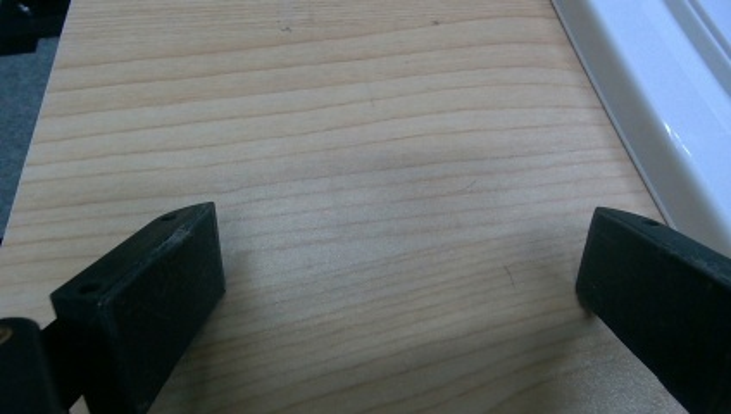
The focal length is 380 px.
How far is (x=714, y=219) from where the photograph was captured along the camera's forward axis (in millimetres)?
102

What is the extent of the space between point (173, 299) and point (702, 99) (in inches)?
6.14

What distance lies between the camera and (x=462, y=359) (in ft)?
0.294

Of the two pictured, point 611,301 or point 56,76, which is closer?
point 611,301

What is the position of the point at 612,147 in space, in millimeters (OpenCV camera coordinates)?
(77, -19, 116)

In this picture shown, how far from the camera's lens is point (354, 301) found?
0.095 metres

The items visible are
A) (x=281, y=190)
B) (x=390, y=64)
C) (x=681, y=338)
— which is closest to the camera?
(x=681, y=338)

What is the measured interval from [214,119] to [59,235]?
53 millimetres

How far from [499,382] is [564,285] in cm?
3.1

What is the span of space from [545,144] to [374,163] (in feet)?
0.176

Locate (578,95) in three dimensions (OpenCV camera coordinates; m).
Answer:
(0.071, -0.037, 0.124)

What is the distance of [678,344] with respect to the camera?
62 mm

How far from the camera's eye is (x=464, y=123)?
0.119 metres

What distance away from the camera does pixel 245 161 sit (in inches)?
4.44

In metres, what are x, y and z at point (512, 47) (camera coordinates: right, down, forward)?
(0.053, -0.057, 0.133)

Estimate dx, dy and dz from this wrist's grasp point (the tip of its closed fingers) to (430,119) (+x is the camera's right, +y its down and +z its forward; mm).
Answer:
(11, -35, 6)

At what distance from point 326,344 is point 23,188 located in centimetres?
10.0

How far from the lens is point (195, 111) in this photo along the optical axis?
0.395ft

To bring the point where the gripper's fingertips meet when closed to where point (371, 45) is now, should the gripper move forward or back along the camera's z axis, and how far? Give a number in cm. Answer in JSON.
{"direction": "forward", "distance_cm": 2.0}

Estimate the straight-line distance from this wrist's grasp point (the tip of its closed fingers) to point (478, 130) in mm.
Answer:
41

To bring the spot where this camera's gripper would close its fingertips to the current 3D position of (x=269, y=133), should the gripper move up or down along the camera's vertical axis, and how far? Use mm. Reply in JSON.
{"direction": "up", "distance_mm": 30}

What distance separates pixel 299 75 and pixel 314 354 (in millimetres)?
89

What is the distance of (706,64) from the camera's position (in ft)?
0.398

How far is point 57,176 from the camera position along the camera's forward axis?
110mm

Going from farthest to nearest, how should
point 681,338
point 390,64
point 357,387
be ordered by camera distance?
point 390,64 > point 357,387 > point 681,338

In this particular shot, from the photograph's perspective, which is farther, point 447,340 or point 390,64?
point 390,64

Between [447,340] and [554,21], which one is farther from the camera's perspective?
[554,21]
